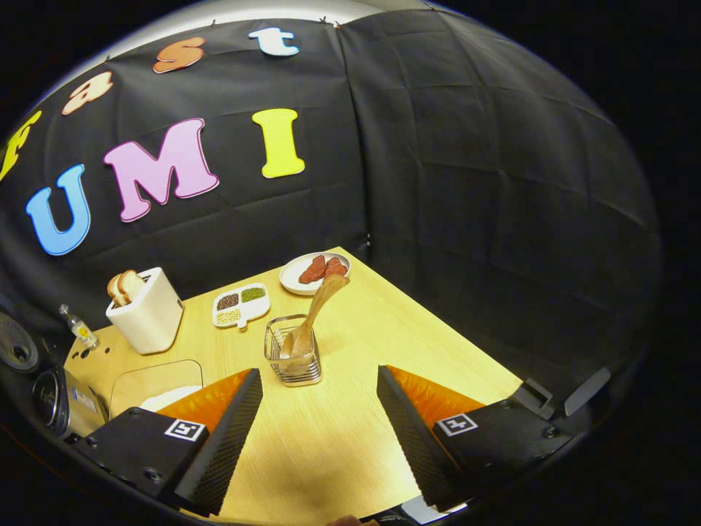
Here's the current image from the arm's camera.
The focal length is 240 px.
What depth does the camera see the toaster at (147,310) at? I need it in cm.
36.2cm

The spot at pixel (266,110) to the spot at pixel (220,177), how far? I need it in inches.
13.2in

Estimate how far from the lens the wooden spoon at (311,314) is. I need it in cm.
30.4cm

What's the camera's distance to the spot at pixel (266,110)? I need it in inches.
24.9in

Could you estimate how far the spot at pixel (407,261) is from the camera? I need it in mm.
1001mm

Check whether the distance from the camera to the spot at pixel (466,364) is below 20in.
yes

